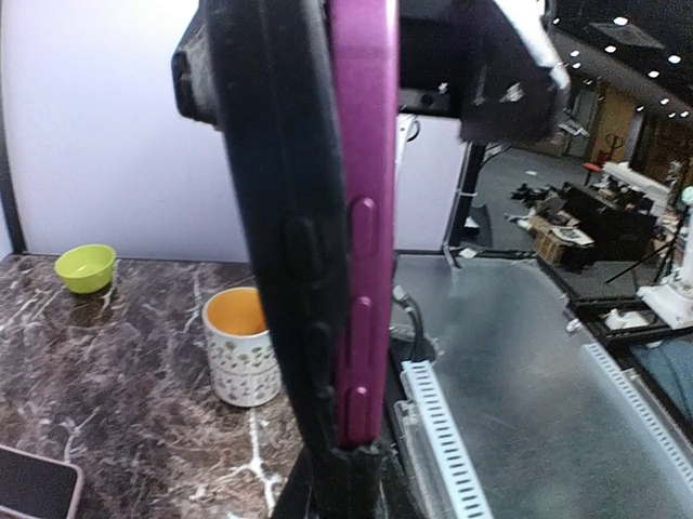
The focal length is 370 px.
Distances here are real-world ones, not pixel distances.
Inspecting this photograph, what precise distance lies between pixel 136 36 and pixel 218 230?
42.2 cm

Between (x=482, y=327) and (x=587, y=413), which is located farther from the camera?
(x=482, y=327)

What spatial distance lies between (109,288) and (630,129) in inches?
250.59

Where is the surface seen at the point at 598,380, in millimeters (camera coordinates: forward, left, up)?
(495, -436, -199)

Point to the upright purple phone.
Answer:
(363,216)

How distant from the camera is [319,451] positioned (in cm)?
6.1

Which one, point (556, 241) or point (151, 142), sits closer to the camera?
point (151, 142)

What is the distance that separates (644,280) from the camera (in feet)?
8.850

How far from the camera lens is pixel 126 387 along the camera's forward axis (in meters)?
0.399

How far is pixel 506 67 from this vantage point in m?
0.099

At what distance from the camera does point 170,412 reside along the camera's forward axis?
383 millimetres

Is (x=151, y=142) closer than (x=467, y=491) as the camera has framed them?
No

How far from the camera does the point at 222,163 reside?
2.176ft

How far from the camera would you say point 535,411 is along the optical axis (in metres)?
0.437

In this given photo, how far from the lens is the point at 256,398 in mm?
402

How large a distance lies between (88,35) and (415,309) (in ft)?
2.573

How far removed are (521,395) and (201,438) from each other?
1.396 feet

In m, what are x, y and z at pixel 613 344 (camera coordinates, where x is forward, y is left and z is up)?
(0.571, -0.534, -0.161)
